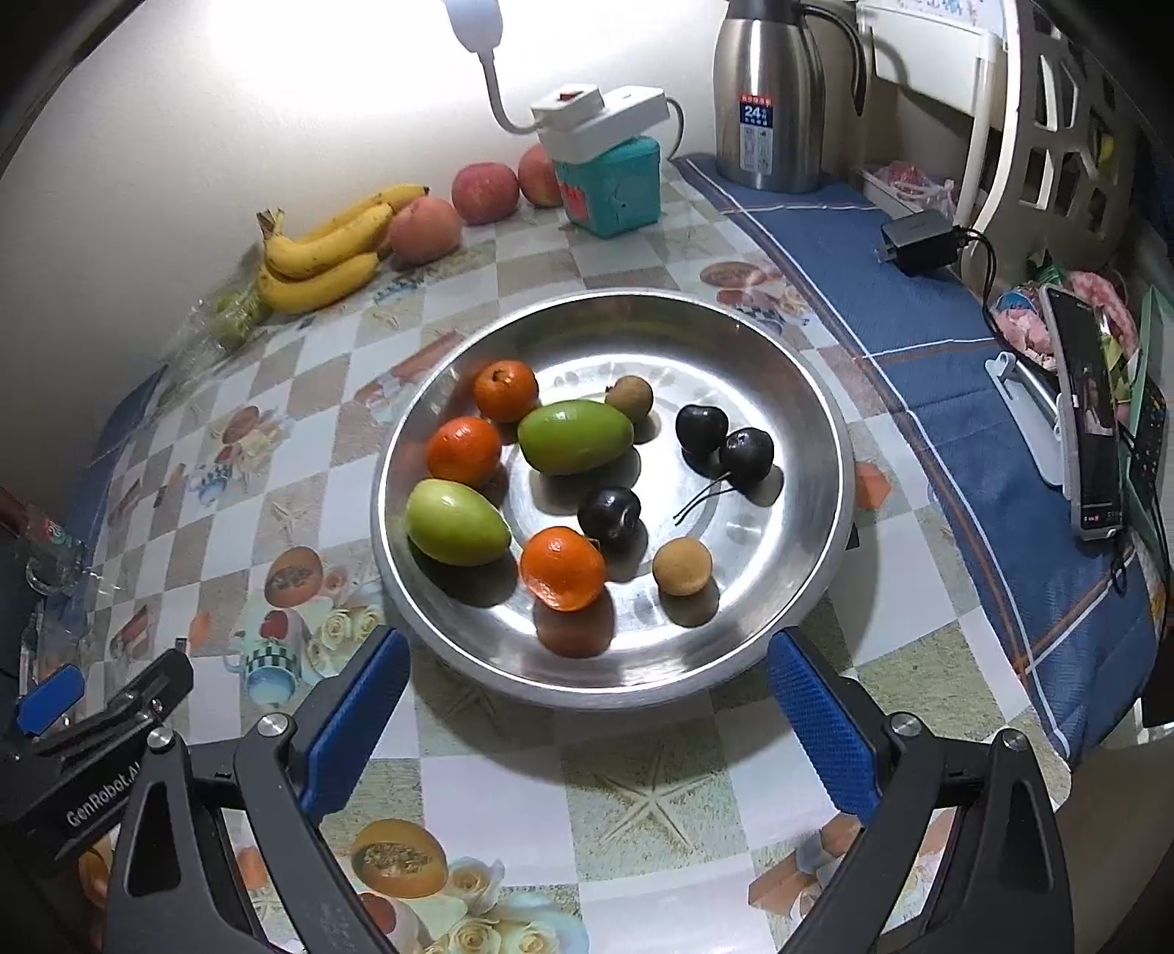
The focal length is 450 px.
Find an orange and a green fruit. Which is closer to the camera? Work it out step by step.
Orange: at (564, 571), depth ≈ 17.7 cm
Green fruit: at (569, 435), depth ≈ 20.9 cm
Depths: 17.7 < 20.9
Closer: orange
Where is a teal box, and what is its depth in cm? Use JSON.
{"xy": [609, 194], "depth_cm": 30.9}
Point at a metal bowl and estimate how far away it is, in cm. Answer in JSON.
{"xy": [776, 541], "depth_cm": 19.4}
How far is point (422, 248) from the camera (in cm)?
36.0
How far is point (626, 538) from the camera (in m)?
0.21
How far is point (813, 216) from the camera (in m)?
0.34
